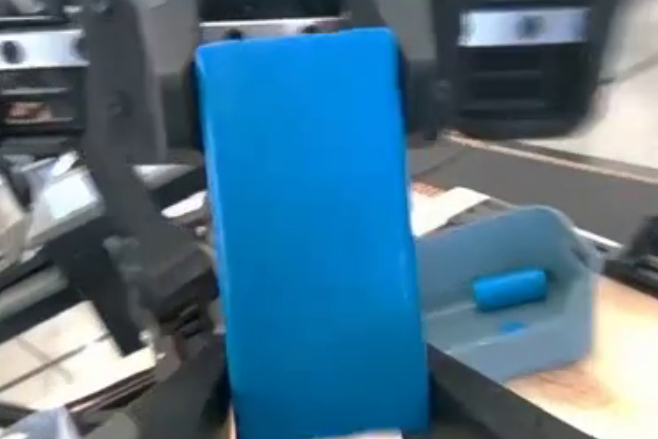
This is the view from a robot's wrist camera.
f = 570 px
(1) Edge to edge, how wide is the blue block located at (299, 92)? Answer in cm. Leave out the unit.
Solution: 3.0
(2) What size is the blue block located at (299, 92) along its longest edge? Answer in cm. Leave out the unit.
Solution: 6.1
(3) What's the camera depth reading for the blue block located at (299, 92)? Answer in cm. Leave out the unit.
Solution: 8.6
